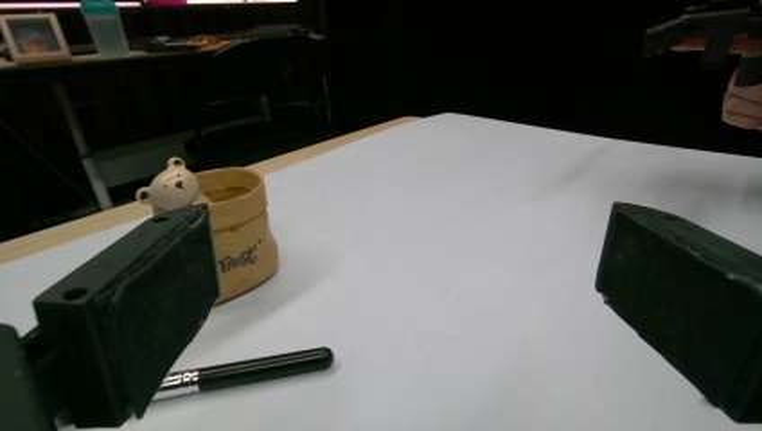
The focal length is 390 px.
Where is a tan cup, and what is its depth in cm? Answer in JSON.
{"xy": [230, 185], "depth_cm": 31.1}
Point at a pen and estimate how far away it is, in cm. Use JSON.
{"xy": [186, 381], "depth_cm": 21.1}
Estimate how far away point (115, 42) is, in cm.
109.6
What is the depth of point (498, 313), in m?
0.265
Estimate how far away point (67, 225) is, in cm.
43.4
